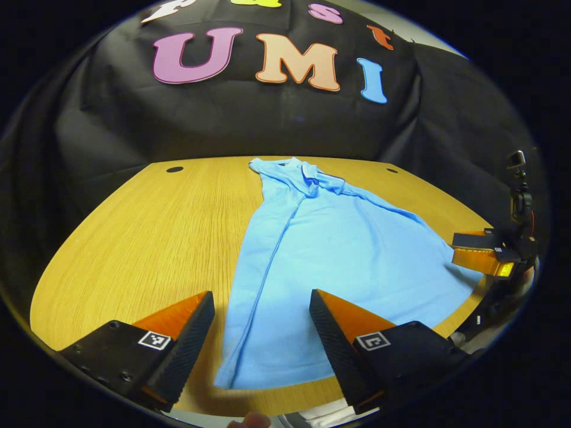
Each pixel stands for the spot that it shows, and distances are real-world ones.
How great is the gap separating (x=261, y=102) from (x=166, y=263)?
62.8cm

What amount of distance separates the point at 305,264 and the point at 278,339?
110 mm

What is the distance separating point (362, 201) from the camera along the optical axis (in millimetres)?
381

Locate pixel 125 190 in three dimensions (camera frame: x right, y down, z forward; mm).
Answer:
(-406, -73, 357)

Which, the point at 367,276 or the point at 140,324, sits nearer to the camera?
the point at 140,324

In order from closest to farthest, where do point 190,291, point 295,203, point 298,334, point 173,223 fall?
point 298,334 < point 190,291 < point 173,223 < point 295,203

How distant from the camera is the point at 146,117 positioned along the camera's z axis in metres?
0.44

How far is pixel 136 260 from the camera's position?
187mm

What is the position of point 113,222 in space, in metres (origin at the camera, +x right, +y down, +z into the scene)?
(-0.313, 0.014, 0.243)

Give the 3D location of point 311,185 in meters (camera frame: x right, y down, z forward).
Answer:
(0.054, -0.066, 0.387)

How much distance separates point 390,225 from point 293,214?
17.8 cm

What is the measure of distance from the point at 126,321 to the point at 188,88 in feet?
2.31

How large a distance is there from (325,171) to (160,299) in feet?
1.77

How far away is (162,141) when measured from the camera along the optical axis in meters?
0.52

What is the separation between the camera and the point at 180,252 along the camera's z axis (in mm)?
217

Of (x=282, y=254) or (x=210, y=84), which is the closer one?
(x=282, y=254)

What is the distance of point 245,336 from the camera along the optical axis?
0.13 meters

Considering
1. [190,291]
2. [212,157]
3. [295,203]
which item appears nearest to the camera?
[190,291]

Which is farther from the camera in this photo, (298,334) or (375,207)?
(375,207)

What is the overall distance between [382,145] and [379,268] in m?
0.79

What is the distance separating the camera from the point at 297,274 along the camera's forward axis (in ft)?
0.68

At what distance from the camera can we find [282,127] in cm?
63.0

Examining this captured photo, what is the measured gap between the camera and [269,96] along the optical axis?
0.54m
